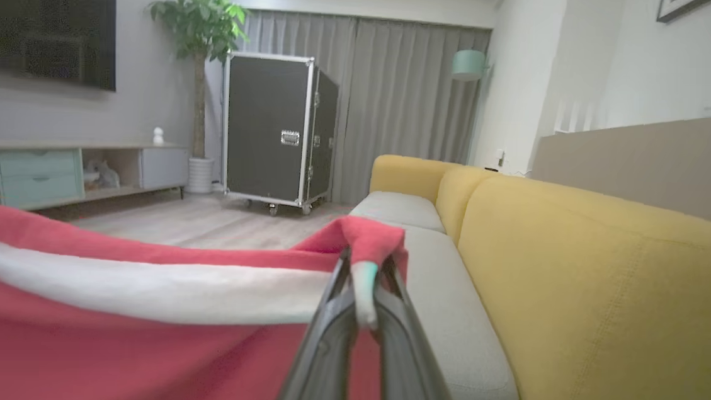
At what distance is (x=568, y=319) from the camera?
49.3cm

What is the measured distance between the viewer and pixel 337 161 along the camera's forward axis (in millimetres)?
3637

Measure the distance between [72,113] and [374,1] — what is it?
2821 millimetres

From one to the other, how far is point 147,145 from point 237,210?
820mm

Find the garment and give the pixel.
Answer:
[116,354]

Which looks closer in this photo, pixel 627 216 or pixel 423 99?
pixel 627 216

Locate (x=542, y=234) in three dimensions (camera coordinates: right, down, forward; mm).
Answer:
(412, 75, 670)

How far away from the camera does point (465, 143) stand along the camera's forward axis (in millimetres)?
3404

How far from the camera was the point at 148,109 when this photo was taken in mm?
2819

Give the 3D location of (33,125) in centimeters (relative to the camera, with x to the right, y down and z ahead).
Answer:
(-202.9, -47.5, 195.3)

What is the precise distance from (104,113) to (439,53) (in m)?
3.060

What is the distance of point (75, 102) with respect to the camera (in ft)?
7.221

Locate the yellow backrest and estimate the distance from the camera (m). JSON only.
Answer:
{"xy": [589, 279], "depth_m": 0.477}

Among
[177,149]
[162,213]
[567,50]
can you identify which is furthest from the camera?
[177,149]

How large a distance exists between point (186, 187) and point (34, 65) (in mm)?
1420

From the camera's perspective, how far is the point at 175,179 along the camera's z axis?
2734mm

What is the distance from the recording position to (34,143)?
1.678m

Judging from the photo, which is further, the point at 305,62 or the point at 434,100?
the point at 434,100

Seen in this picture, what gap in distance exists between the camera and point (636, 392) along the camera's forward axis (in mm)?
418
